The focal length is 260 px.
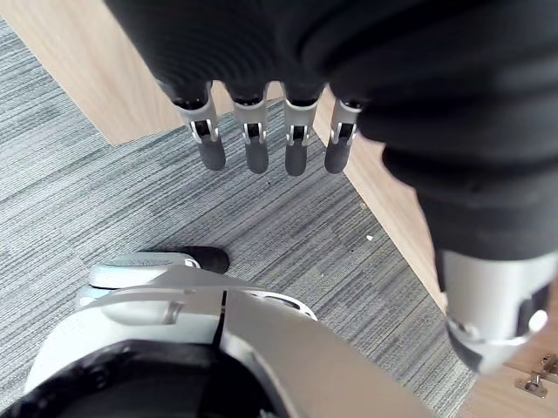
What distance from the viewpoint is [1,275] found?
1.583 ft

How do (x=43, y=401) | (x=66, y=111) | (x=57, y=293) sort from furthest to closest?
(x=66, y=111), (x=57, y=293), (x=43, y=401)

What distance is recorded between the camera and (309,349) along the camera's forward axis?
7.4 centimetres

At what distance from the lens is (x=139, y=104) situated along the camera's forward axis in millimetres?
431

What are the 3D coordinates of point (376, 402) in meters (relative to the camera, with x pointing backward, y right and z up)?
(-0.066, 0.022, -0.046)

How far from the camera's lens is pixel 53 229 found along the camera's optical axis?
51.5cm

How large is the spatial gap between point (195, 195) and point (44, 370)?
0.546 m

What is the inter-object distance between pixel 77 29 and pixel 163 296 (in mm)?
348

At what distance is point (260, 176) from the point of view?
636 millimetres

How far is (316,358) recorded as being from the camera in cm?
7.2

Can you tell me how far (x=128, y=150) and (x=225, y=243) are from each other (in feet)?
0.943

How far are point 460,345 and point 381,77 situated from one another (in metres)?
0.063

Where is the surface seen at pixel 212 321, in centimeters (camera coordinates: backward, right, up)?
(-7.7, -2.2, -3.0)

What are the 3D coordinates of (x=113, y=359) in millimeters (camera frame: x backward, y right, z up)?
(-68, -45, -36)

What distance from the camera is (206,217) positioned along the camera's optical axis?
59.0cm

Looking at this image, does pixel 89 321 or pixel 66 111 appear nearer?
pixel 89 321

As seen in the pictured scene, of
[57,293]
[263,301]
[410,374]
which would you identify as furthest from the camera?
[410,374]

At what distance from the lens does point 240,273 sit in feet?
1.939

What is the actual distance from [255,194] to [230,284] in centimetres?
53.1

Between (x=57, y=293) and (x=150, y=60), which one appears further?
(x=57, y=293)

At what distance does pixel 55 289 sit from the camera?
19.74 inches

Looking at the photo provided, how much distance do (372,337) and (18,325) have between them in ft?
2.382

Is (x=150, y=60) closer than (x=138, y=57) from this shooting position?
Yes
